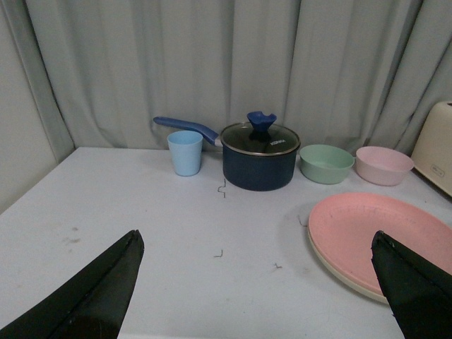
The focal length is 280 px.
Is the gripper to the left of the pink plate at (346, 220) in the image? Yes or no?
Yes.

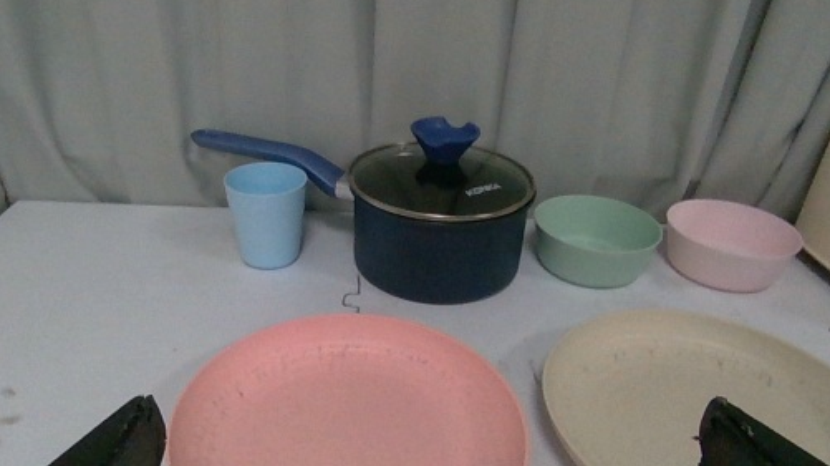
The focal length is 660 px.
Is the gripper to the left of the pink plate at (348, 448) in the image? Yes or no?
No.

